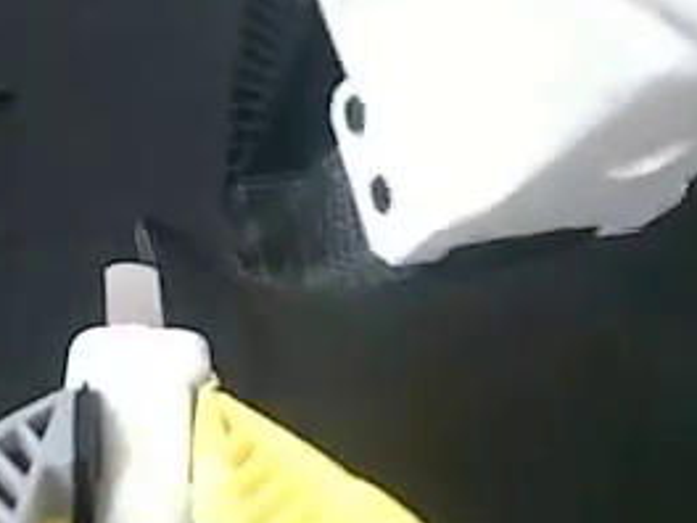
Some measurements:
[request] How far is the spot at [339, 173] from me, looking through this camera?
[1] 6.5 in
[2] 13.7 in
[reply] 1
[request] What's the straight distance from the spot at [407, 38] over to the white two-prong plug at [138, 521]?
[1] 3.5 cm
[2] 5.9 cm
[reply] 2
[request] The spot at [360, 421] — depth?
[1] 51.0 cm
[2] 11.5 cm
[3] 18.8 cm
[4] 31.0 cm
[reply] 4
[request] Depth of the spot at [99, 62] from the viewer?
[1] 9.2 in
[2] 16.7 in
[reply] 2
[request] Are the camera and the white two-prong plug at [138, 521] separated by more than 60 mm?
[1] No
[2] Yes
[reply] 2
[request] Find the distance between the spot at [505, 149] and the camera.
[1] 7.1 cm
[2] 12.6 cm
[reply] 2
